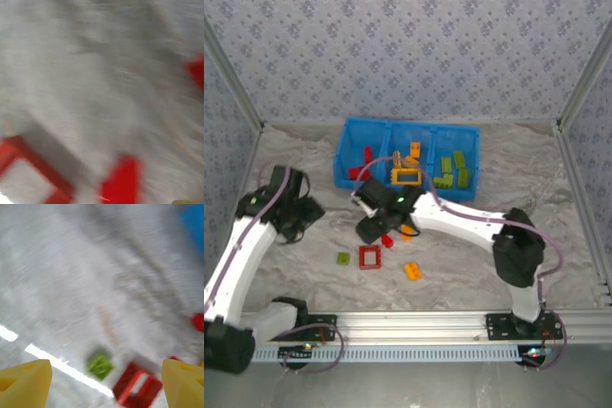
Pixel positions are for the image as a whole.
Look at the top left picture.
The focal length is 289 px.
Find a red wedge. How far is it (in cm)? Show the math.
Position in the image: (121, 196)
Opposite edges: (101, 196), (138, 196)
Size in pixels = 138 - 101 = 37 px
Actual size ≈ 2.3 cm
Depth = focal length × actual size / size in pixels = 289 × 2.3 / 37 = 18.0 cm
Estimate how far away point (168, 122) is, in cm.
20.1
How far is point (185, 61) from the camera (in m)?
0.201
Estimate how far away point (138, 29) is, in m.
0.205
